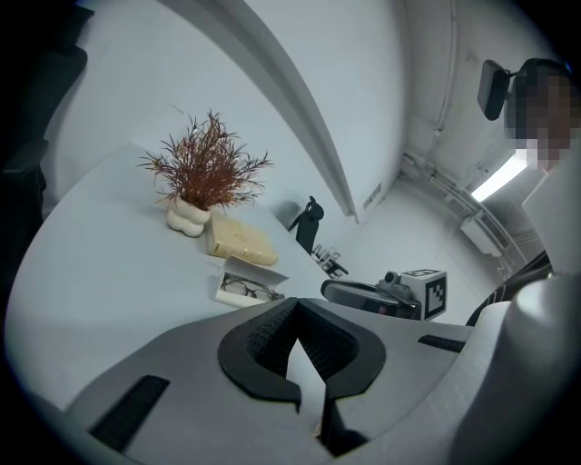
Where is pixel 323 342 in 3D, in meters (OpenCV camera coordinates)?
(0.019, 0.070, 0.071)

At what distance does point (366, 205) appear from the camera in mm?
2303

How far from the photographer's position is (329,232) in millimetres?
2371

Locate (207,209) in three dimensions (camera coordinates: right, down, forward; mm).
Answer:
(-202, -52, 290)

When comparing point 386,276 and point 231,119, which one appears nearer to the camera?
point 386,276

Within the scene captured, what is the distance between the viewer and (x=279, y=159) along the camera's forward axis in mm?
898

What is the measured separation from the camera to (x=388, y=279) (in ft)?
0.65

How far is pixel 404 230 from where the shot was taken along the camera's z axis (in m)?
2.37

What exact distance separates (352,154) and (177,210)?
1356 mm

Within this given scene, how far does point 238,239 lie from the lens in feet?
1.18

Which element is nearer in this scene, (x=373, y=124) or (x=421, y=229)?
(x=373, y=124)

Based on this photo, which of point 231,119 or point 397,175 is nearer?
point 231,119

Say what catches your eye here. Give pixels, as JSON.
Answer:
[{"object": "glasses", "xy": [243, 291]}]

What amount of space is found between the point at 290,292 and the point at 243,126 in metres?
0.83

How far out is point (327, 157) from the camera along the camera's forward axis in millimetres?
1162

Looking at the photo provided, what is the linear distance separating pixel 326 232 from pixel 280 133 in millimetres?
1789

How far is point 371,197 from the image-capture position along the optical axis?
2.22 metres

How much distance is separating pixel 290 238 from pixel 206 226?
594 mm
